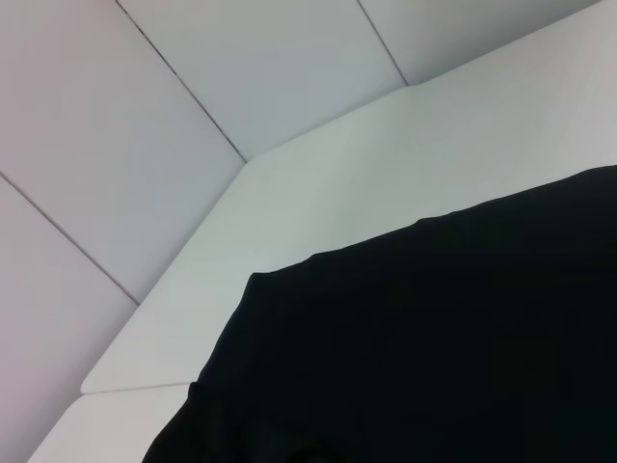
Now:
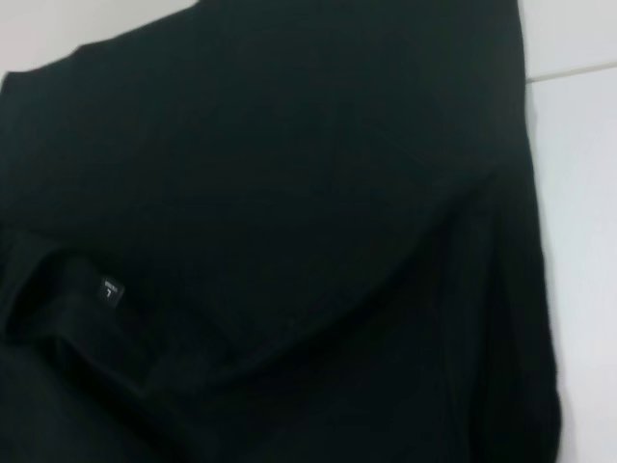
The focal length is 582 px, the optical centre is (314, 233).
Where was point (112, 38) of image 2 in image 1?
[341, 249]
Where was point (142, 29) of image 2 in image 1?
[367, 242]
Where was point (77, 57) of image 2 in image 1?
[311, 263]
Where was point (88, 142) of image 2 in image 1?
[321, 341]
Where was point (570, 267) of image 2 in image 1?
out of view
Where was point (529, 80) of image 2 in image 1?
out of view
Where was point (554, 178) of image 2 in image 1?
out of view
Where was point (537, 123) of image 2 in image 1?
out of view
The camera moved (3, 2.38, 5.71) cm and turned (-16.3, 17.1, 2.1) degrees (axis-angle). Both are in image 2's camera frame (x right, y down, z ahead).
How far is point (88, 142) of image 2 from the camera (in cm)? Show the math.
Same point in image 1: (321, 341)
Lens distortion: small
Corrected for the turn = (321, 341) rotated by (16.3, -17.1, -2.1) degrees = (143, 177)
Parallax in x = 143 - 88 = 55 px
Pixels from centre = 143 - 314 = -171 px
Depth = (focal length · move right - pixels from centre · move ahead) / parallax = (582 · 3 - (-171) · 5.71) / 55 = (1746 - (-976.41)) / 55 = 2722.41 / 55 = 49.5 cm
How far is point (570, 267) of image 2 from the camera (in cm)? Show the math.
Same point in image 1: out of view, so can't triangulate
Depth by eye ≈ 26.4 cm
